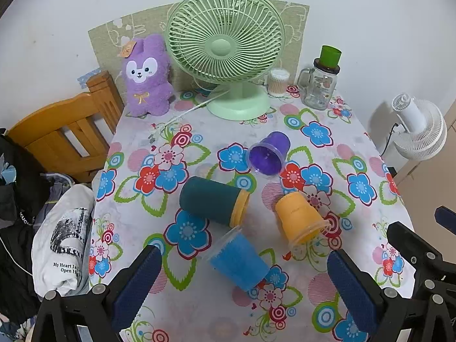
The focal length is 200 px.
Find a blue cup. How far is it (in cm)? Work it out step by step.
Location: (238, 264)
Edges: (223, 275), (254, 247)
Apparent size = sqrt((254 - 223)^2 + (275 - 247)^2) = 42 px
True size ≈ 5.8 cm
Distance from the camera = focal length * true size / apparent size = 200 * 5.8 / 42 = 27.6 cm
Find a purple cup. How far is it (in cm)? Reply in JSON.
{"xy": [269, 158], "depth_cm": 39.1}
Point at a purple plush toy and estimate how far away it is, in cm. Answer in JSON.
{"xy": [147, 77], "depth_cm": 39.1}
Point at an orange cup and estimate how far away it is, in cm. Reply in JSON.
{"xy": [298, 220], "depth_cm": 28.7}
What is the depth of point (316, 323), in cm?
25.8
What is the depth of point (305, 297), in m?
0.281
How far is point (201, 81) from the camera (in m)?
0.517
